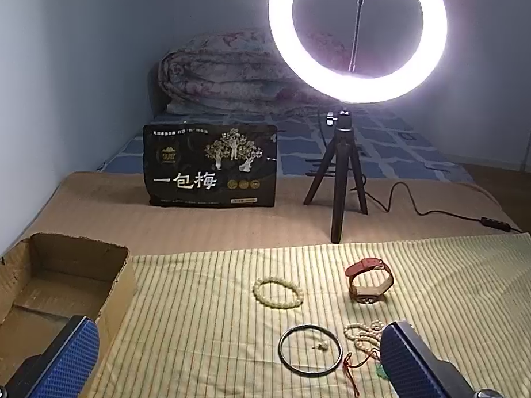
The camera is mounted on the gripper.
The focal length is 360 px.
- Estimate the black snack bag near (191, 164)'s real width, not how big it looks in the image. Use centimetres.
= 14.5
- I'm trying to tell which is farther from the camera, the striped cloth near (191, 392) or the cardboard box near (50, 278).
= cardboard box
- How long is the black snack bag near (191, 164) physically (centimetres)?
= 23.2
